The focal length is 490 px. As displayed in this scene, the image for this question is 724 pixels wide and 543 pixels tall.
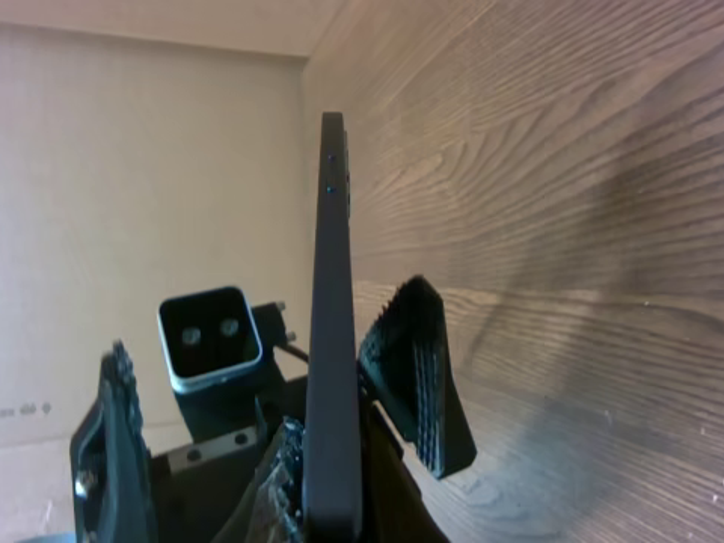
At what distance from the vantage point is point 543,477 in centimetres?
34.3

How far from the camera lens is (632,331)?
270mm

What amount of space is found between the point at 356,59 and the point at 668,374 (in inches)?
20.53

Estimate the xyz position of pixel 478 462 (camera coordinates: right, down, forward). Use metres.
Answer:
(0.098, 0.161, 0.416)

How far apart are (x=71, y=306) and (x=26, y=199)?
0.169 metres

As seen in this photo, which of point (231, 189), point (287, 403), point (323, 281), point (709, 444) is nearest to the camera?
point (323, 281)

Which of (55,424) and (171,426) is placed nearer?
(55,424)

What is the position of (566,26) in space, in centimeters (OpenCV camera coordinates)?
(12.5, -15.0, 30.1)

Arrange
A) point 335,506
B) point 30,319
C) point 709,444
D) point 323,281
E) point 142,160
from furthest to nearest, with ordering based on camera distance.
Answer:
1. point 142,160
2. point 30,319
3. point 709,444
4. point 323,281
5. point 335,506

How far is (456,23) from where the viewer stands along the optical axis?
413 millimetres

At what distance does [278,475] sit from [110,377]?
74 mm

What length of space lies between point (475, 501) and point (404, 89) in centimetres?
39.7

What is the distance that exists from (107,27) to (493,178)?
644 mm

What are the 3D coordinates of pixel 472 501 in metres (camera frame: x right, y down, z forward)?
(0.096, 0.199, 0.426)

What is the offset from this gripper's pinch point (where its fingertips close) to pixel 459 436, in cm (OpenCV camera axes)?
(3.9, 2.7, 8.8)

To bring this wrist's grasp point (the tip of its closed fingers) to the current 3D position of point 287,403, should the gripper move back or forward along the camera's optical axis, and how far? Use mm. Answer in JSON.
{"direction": "forward", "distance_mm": 114}

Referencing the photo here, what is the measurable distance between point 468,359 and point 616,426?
0.488 ft

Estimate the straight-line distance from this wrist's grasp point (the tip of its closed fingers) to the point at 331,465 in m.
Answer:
0.030

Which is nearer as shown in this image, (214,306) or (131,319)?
(214,306)

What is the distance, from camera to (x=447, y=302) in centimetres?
44.9

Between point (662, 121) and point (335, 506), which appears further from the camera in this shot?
point (662, 121)

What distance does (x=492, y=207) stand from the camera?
1.243 ft

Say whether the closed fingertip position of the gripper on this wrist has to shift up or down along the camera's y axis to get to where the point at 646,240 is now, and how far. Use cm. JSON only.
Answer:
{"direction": "up", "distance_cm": 5.1}

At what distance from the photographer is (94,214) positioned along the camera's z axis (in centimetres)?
73.7

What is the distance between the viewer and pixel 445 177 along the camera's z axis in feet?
1.443

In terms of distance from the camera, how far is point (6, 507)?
2.158 ft

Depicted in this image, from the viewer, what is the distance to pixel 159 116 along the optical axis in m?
0.786
